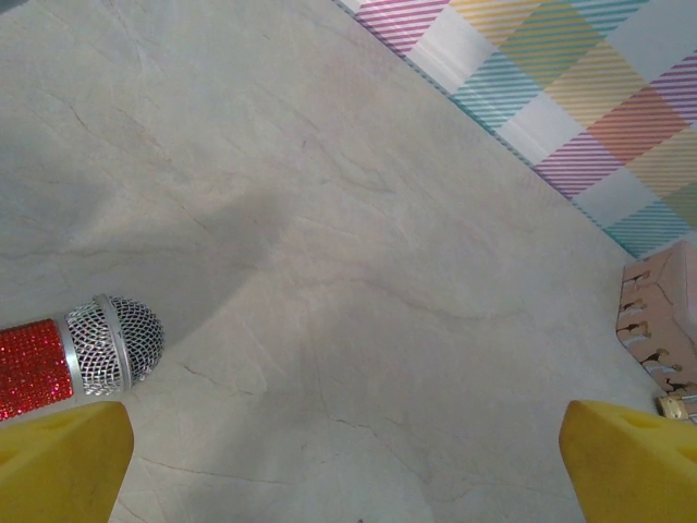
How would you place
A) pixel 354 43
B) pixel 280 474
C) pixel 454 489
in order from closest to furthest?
1. pixel 280 474
2. pixel 454 489
3. pixel 354 43

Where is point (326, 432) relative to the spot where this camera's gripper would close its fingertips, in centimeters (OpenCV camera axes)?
(-1.2, 7.9, 19.6)

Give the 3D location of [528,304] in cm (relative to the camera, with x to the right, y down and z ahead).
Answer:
(21.0, 4.7, 48.0)

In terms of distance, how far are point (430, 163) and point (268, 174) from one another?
0.219 m

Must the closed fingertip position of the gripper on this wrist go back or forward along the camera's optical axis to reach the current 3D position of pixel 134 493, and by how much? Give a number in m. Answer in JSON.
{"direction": "forward", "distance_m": 0.126}

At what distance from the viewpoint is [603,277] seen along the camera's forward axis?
23.94 inches

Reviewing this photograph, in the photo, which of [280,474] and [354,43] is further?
[354,43]

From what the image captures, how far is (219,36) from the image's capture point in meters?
0.402

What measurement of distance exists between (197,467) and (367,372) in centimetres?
13.7

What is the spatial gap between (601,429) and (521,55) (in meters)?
0.592

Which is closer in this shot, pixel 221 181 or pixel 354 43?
pixel 221 181

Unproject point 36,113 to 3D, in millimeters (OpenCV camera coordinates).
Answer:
(-201, -98, 278)

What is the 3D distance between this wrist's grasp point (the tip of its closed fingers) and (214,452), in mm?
187

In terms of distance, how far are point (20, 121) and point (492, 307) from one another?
1.387 feet

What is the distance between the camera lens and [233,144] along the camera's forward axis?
35.4cm

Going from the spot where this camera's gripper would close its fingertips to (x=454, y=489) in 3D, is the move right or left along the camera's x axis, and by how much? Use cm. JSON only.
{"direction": "right", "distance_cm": 8.5}

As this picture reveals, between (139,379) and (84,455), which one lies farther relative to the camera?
(139,379)

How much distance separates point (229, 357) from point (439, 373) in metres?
0.183

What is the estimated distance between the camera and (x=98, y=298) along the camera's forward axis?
0.212 metres

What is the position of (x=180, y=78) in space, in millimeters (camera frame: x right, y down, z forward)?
(-135, -154, 354)

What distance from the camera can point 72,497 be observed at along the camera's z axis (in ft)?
0.244

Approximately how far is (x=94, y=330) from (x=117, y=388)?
31 mm

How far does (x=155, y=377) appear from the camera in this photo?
24.8 centimetres

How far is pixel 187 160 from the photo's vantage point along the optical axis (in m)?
0.324

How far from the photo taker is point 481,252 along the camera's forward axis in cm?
47.5

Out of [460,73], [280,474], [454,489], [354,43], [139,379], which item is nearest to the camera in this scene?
[139,379]

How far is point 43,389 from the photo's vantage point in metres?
0.189
